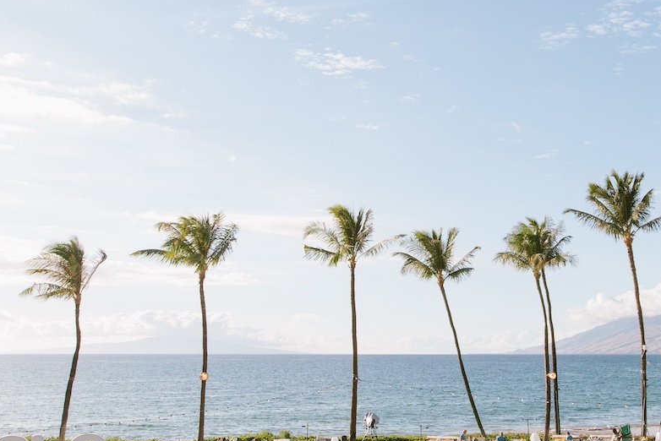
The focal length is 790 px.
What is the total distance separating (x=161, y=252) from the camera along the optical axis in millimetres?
37515

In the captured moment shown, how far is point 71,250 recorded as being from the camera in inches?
1487

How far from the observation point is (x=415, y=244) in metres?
42.6

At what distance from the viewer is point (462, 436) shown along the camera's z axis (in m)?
36.4

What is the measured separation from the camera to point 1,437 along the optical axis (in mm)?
26838
